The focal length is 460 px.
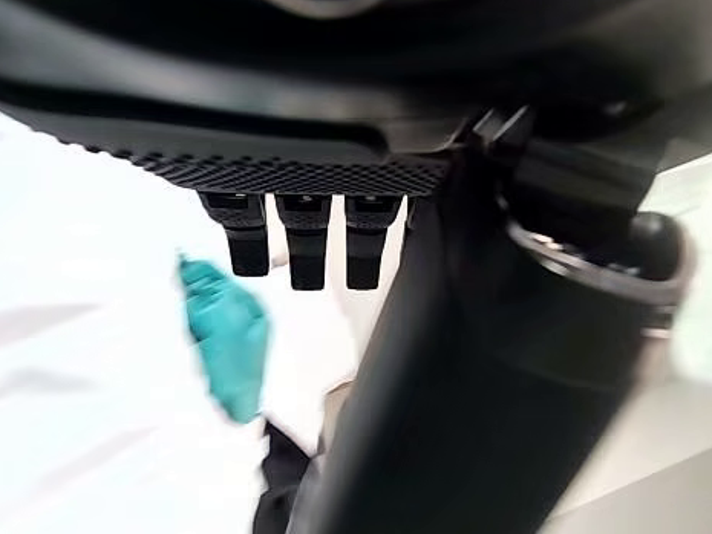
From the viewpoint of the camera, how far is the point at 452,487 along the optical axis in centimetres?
6.8

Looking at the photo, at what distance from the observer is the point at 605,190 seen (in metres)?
0.058

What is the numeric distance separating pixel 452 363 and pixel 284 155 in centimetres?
3.8

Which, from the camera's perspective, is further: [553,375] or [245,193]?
[245,193]

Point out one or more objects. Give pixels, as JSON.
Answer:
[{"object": "teal garment", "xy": [224, 340]}]

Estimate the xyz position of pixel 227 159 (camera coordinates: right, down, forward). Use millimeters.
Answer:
(-19, -16, 69)

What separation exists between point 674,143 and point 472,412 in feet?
0.135

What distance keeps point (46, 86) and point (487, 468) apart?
0.074 metres

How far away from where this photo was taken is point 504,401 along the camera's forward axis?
0.062 m

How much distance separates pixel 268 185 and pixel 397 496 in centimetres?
5.6

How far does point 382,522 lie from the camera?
0.242 ft

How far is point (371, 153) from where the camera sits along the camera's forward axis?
0.208ft

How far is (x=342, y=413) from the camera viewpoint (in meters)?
0.084

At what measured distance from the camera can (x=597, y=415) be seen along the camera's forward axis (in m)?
0.060

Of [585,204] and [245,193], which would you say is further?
[245,193]

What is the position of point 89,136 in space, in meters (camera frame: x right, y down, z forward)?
(-0.036, -0.018, 0.063)

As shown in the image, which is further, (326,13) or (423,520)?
(423,520)

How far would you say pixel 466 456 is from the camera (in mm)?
66
